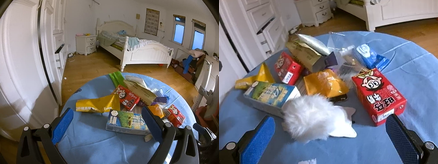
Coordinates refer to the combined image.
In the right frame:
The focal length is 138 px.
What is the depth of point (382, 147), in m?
0.152
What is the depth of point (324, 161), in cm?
15.6
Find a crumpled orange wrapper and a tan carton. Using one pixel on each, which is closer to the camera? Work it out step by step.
Crumpled orange wrapper: at (325, 83), depth: about 23.2 cm
Tan carton: at (305, 56), depth: about 28.6 cm
Comparison: 23.2 < 28.6
Closer: crumpled orange wrapper
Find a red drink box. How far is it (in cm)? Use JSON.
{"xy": [378, 96], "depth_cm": 18.2}
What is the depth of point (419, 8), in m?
1.362
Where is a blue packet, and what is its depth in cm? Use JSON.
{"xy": [371, 58], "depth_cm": 27.7}
